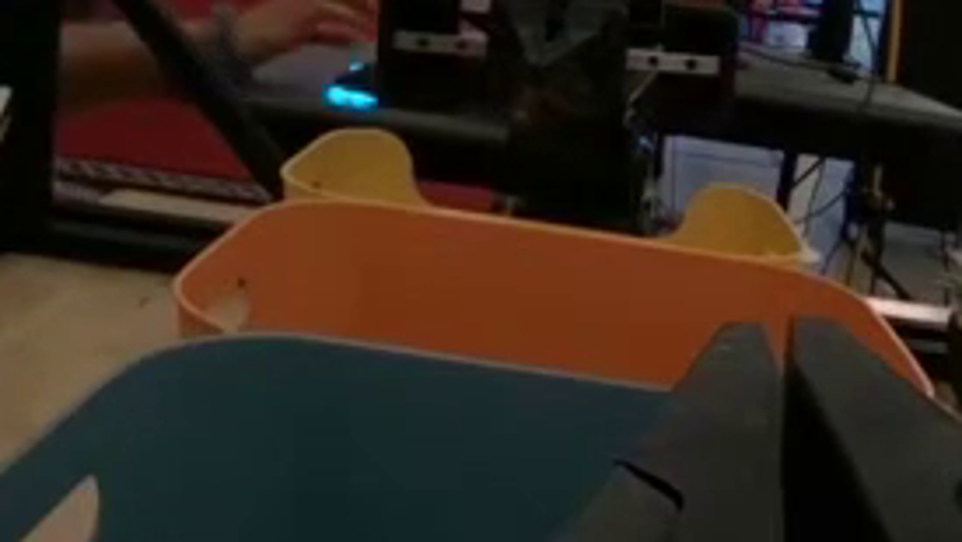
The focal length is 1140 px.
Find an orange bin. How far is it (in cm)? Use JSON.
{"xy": [484, 288], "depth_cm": 54.1}
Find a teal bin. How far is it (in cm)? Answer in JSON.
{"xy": [330, 477], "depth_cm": 35.9}
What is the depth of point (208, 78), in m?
0.721
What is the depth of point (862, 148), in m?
1.124
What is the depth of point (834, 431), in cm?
7.9
